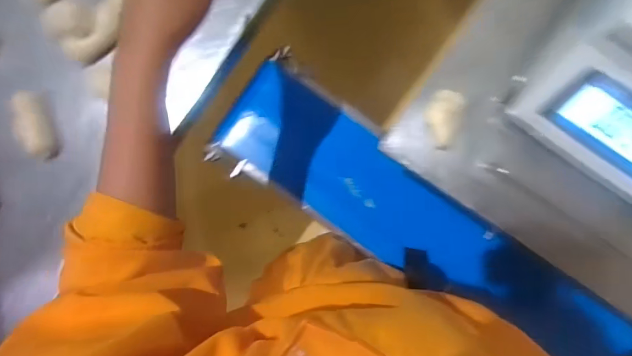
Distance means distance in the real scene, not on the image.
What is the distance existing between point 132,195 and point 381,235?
2.255 ft

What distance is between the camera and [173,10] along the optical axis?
0.979 ft

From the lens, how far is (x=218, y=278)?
0.364m

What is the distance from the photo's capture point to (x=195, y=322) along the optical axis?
28.0 centimetres

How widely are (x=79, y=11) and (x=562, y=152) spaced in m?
0.595

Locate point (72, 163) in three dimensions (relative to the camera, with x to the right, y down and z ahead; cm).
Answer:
(-37.9, -2.2, 62.1)

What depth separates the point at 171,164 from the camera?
32.3 cm

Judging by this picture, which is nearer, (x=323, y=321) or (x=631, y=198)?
(x=323, y=321)

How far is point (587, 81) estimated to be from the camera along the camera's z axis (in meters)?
0.372

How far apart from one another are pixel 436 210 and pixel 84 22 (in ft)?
2.401

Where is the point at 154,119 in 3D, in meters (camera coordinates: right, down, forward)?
(-0.119, -0.042, 0.298)

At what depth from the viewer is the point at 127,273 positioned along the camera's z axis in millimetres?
311

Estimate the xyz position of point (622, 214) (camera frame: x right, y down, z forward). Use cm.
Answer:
(31.9, 4.0, 43.1)

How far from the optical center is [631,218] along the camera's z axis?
0.428 m

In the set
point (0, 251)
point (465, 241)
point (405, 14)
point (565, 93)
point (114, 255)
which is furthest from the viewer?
point (405, 14)

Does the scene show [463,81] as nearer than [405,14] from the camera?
Yes

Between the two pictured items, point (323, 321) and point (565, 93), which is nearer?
point (323, 321)

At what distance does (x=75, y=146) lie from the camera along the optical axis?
2.033ft

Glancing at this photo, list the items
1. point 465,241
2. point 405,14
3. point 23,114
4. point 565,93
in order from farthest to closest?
point 405,14, point 465,241, point 23,114, point 565,93

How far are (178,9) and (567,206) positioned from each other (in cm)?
43.6

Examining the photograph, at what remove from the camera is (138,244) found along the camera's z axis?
32.2 centimetres

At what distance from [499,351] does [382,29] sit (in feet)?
4.303

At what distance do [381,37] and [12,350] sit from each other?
1.384 m
